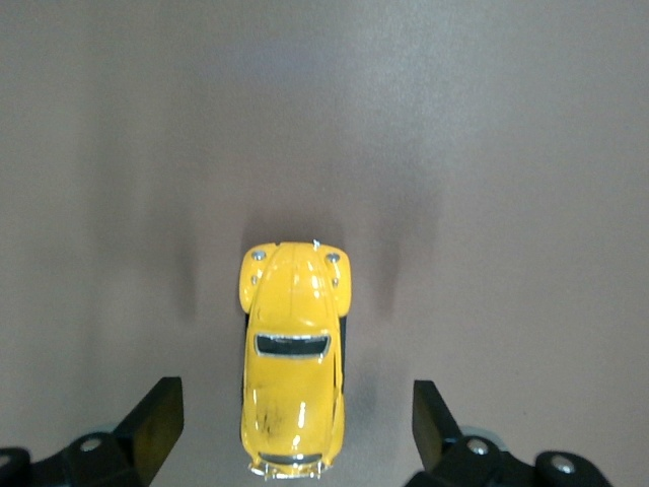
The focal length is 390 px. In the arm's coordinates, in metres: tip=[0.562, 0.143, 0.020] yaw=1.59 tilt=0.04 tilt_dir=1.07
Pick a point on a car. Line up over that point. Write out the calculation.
Car: at (293, 355)
Going straight down, the gripper lands at: (301, 387)
Error right in the picture ≈ -0.003 m
Error up in the picture ≈ 0.020 m
Picture right, in the arm's axes = (cos(yaw), sin(yaw)) = (cos(1.59), sin(1.59)) = (-0.019, 1.000)
Picture up, in the arm's axes = (-sin(yaw), cos(yaw)) = (-1.000, -0.019)
Move = error right × picture right + error up × picture up = -0.003 × (-0.019, 1.000) + 0.020 × (-1.000, -0.019) = (-0.020, -0.003) m
Target = tip + move = (0.562, 0.143) + (-0.020, -0.003) = (0.542, 0.140) m
Distance to move = √((-0.020)² + (-0.003)²) = 0.02022 m
Lined up already (within 0.02 m)? 0.02022 ≥ 0.02, so no
